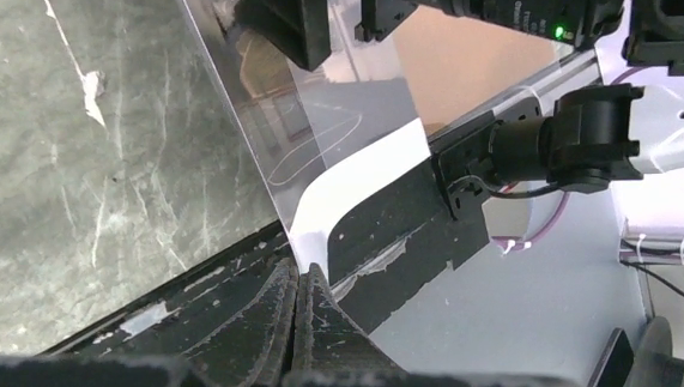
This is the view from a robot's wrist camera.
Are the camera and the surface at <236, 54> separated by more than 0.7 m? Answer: Nope
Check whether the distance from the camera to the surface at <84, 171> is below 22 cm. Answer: Nope
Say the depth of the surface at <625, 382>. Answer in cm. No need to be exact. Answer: 75 cm from the camera.
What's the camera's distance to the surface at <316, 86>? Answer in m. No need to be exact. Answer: Roughly 0.41 m.
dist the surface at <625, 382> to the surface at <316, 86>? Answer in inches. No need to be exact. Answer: Best guess: 26 in.
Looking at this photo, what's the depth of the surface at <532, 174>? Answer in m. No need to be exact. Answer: It's about 0.51 m away.
